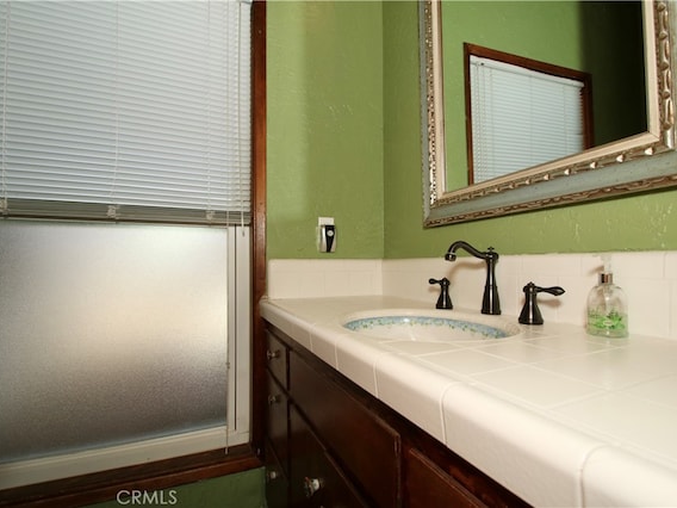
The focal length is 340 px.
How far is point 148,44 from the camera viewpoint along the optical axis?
1285 millimetres

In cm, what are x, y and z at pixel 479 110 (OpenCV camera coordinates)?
(43, -44, 103)

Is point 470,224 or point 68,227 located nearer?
point 470,224

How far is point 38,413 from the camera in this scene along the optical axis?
1149 millimetres

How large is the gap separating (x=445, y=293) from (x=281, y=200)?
2.44ft

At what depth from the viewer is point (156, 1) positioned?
1.30 meters

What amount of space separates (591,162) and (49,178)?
5.02ft

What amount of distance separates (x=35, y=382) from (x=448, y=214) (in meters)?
1.43

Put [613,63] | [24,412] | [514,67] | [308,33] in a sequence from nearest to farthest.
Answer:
[613,63]
[514,67]
[24,412]
[308,33]

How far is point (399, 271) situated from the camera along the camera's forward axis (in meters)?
1.36

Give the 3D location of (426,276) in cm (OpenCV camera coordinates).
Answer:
(31, 8, 120)

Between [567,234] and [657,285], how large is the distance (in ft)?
0.61

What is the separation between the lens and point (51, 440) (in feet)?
3.80

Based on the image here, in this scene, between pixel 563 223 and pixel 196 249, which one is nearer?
pixel 563 223

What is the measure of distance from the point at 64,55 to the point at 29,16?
5.6 inches

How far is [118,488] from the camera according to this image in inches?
44.7

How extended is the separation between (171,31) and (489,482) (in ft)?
5.35

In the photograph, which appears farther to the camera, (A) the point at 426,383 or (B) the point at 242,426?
(B) the point at 242,426

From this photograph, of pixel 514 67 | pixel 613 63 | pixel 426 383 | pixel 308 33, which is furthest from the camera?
pixel 308 33

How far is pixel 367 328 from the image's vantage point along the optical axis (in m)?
0.95

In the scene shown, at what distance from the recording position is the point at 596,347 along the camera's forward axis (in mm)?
515

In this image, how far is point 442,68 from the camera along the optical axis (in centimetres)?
115

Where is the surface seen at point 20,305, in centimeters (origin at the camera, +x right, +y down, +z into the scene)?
(-101, 17, 114)
